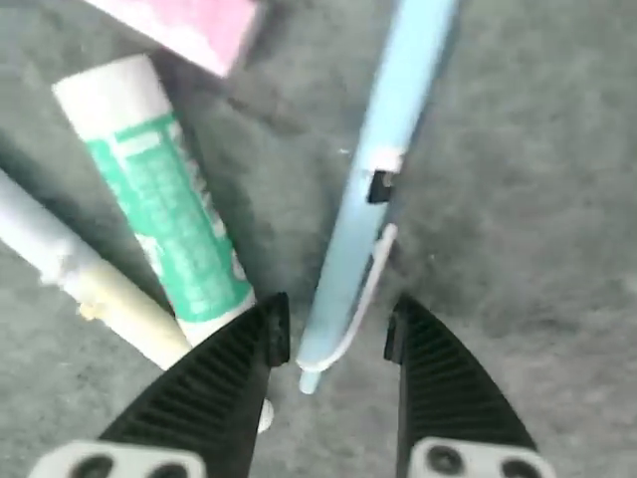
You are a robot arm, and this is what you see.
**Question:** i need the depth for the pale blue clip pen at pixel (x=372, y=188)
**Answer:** 11.1 cm

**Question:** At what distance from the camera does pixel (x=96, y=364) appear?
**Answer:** 14.5 cm

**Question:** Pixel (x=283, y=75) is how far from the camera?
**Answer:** 10.4 cm

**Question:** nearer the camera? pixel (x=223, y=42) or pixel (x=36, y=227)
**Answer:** pixel (x=223, y=42)

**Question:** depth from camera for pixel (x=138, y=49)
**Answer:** 10.3 cm

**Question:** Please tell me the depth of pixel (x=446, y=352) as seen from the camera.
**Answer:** 10.5 cm

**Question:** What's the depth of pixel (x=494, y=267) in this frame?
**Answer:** 12.3 cm

